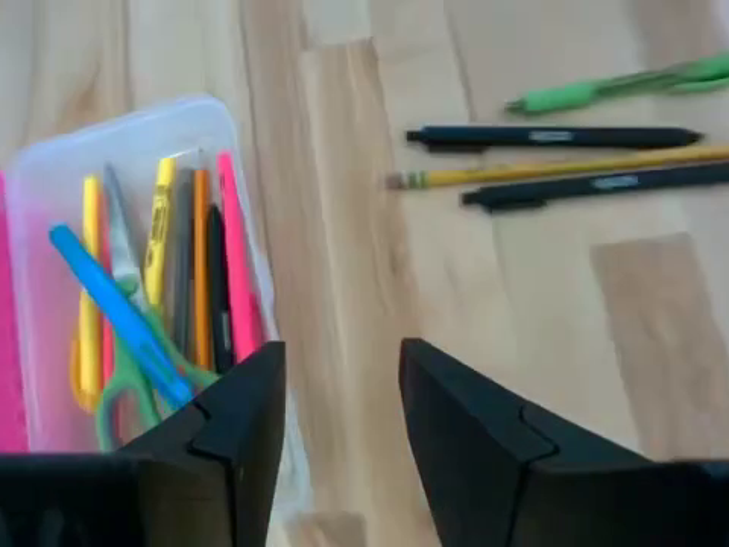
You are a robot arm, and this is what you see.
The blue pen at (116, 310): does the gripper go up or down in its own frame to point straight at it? down
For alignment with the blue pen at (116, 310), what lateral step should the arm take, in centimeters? 10.6 cm left
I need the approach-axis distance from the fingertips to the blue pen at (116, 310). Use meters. about 0.135 m
